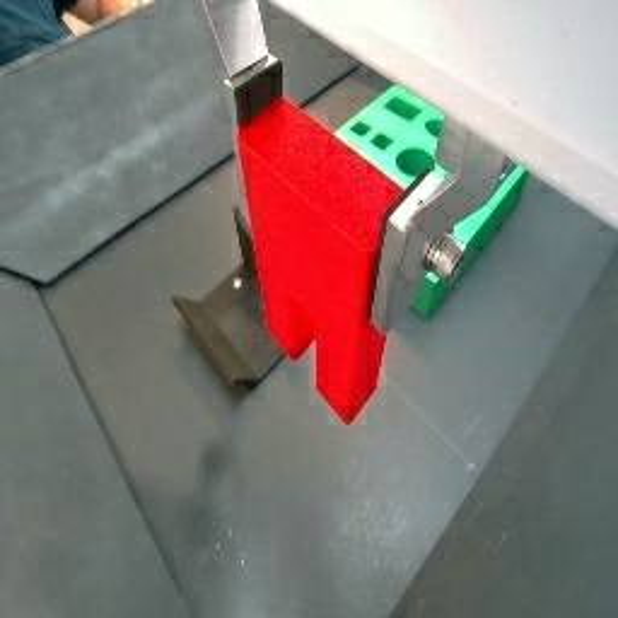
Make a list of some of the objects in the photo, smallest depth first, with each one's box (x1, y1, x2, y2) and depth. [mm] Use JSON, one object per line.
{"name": "black metal bracket", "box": [174, 208, 282, 386], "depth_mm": 452}
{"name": "green block with holes", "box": [336, 87, 526, 319], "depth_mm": 538}

